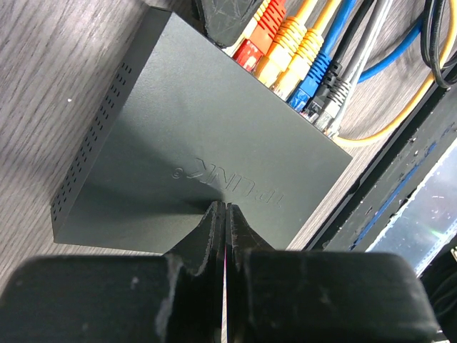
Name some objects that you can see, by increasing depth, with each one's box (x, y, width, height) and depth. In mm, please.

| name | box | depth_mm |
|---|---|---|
| black metal network switch | [51, 8, 299, 244] | 114 |
| red ethernet cable | [233, 0, 53, 71] | 123 |
| yellow ethernet cable | [254, 0, 63, 87] | 128 |
| yellow ethernet cable | [271, 0, 70, 100] | 138 |
| blue ethernet cable | [288, 0, 68, 111] | 149 |
| blue ethernet cable | [358, 20, 64, 63] | 203 |

